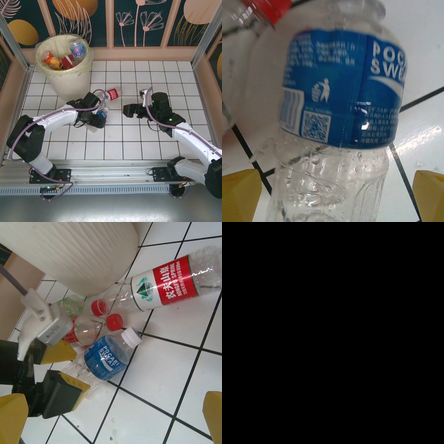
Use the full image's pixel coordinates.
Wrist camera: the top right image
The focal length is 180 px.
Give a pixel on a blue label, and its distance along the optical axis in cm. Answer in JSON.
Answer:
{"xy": [340, 92], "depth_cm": 7.0}

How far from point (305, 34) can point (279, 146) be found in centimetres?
8.7

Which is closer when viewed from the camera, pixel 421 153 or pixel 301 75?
pixel 301 75

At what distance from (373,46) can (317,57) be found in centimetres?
2.3

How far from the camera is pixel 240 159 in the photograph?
132 mm

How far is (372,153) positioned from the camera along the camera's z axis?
5.64 inches

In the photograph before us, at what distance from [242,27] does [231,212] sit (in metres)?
0.111

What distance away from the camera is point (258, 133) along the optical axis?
131mm

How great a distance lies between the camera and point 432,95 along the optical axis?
0.473ft

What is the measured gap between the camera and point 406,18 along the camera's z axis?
13.4 centimetres

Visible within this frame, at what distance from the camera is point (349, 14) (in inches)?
5.08

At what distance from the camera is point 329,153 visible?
0.081m

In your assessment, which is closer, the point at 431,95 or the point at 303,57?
the point at 303,57

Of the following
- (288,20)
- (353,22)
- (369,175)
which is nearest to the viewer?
(353,22)

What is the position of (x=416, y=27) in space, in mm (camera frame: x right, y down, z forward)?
(62, -63, 136)

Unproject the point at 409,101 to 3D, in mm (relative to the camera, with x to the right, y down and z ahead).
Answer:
(60, -7, 142)

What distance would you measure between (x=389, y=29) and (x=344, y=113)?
95mm

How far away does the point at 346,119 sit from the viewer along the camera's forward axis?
0.237 ft
